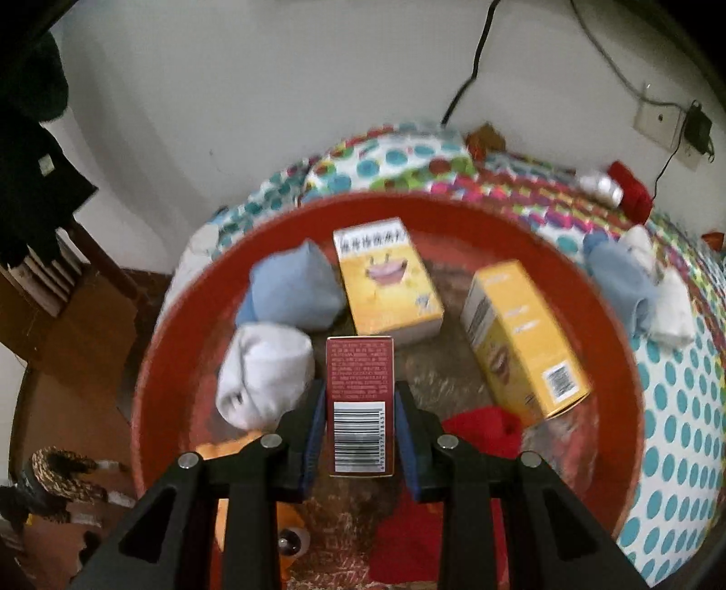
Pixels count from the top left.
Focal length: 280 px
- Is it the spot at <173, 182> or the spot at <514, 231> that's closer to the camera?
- the spot at <514, 231>
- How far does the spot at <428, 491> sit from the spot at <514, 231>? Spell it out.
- nineteen centimetres
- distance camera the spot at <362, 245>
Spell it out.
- nineteen centimetres
